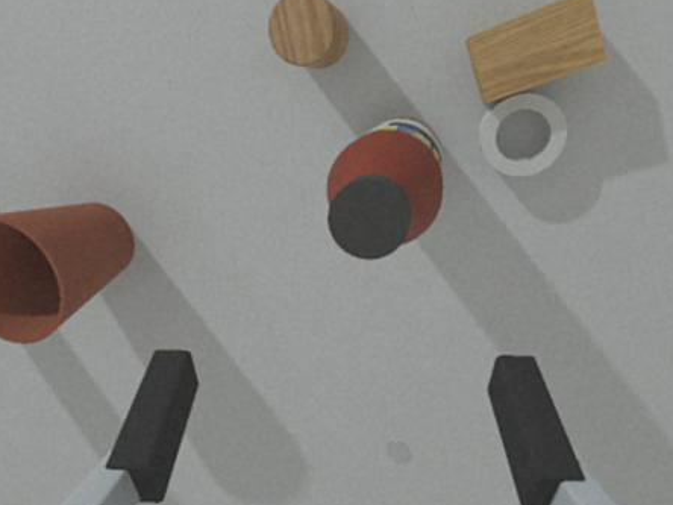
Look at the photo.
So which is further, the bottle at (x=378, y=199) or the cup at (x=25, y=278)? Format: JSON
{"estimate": "cup"}

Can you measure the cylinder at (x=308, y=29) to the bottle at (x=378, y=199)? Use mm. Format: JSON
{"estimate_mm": 157}

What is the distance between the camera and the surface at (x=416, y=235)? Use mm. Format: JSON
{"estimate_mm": 223}

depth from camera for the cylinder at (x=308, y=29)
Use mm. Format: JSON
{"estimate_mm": 280}

